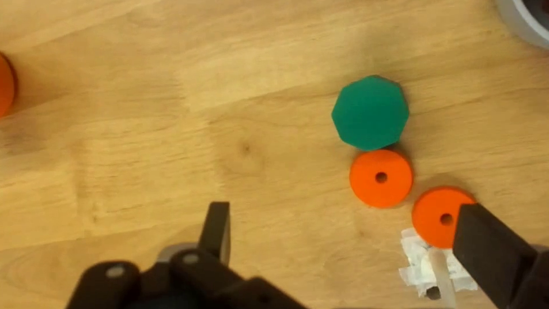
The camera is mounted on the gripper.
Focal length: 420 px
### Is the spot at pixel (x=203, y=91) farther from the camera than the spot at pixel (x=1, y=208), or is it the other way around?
spot at pixel (x=1, y=208)

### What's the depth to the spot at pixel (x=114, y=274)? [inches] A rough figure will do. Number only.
4

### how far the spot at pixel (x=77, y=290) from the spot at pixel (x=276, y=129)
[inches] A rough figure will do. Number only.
8

